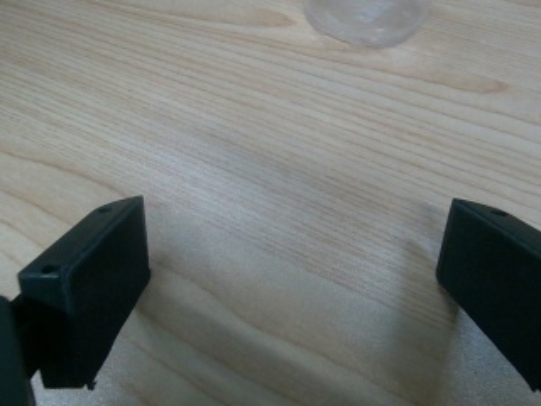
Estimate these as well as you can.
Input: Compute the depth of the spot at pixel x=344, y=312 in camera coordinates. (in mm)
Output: 98 millimetres.
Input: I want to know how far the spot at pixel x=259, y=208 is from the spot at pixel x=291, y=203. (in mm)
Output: 10 millimetres.
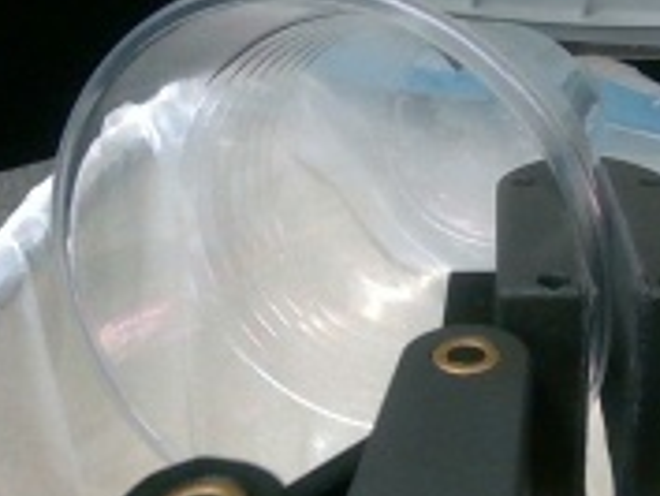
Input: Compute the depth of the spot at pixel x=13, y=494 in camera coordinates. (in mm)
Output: 208 millimetres.
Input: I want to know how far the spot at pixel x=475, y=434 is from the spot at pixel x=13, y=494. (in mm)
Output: 172 millimetres.
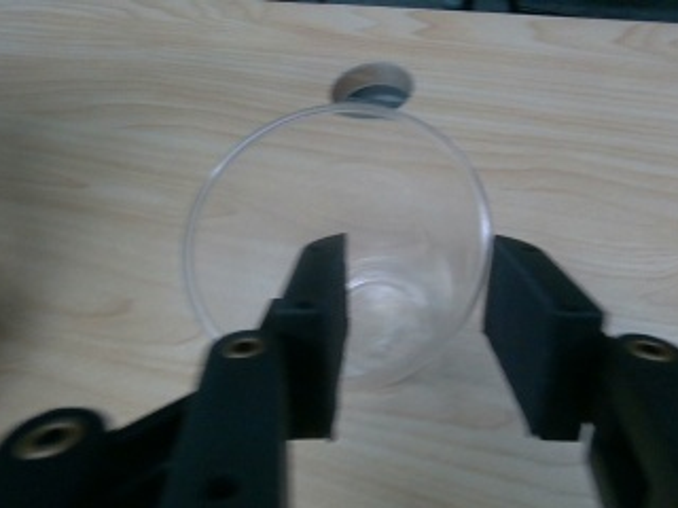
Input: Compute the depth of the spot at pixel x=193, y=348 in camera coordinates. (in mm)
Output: 205 millimetres.
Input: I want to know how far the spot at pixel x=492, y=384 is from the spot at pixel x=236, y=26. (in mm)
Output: 301 millimetres.
